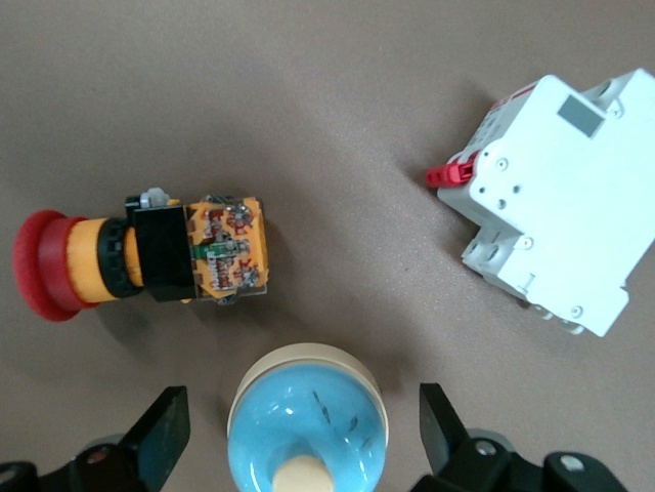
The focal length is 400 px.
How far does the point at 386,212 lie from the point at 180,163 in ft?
0.270

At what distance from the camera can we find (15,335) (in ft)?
0.521

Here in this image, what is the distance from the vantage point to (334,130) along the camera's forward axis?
15.3 centimetres

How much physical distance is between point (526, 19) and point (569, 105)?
0.052m

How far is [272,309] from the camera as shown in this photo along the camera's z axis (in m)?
0.161

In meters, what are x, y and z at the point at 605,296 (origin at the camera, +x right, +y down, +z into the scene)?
(0.090, 0.016, 0.128)

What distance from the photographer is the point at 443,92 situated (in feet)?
0.500

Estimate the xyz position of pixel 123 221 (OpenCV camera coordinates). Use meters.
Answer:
(-0.070, -0.009, 0.134)

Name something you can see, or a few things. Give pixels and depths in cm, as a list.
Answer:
- red cap (43,265): 12.3 cm
- cream knob (304,476): 12.6 cm

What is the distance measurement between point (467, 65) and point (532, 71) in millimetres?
26

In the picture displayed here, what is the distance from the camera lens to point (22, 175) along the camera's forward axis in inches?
5.97

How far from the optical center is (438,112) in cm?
15.3

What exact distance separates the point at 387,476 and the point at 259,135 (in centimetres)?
15.3

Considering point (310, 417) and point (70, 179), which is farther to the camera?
point (70, 179)

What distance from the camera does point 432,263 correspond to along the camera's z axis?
0.525 ft

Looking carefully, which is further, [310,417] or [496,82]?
[496,82]

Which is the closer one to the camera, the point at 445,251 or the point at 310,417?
the point at 310,417

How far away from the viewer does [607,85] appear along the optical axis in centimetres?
12.9
